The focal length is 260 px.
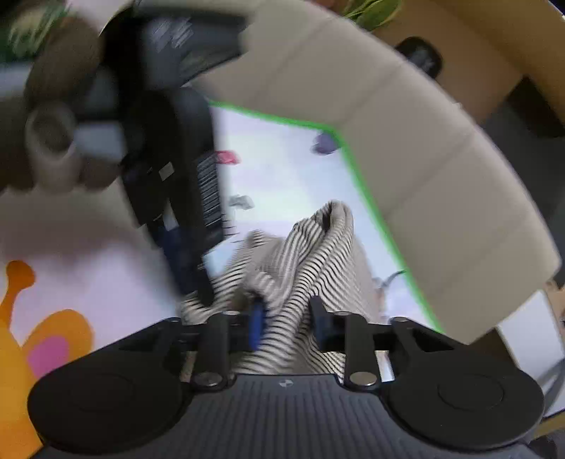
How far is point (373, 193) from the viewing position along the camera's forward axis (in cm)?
58.1

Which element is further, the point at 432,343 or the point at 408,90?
the point at 408,90

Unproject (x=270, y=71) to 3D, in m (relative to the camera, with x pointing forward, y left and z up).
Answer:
(0.605, 0.052, 0.459)

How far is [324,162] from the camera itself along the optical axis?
595mm

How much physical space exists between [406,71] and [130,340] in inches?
26.18

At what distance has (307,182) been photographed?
1.634 ft

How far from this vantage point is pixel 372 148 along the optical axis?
0.563 meters

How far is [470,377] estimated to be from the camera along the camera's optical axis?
51 mm

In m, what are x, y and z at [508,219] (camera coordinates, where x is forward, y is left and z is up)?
(0.396, -0.428, 0.048)

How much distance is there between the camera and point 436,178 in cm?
48.5

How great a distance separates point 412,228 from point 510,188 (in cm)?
24.0

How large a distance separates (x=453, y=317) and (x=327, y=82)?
0.634m

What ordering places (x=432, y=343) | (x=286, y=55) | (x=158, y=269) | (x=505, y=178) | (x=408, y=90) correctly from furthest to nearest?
(x=286, y=55), (x=408, y=90), (x=505, y=178), (x=158, y=269), (x=432, y=343)

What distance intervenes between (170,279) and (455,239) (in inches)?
20.52

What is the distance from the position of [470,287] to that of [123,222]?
615 mm

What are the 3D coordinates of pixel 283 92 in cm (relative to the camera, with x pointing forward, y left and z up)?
(63.0, 1.8, 40.2)

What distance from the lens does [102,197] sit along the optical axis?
0.230 meters

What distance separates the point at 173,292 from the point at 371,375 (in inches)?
8.15

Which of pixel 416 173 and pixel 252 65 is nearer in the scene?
pixel 416 173

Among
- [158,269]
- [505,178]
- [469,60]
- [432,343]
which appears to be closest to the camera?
[432,343]

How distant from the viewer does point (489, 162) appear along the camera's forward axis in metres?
0.406

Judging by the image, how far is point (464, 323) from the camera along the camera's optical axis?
493 millimetres

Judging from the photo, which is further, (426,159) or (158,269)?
(426,159)
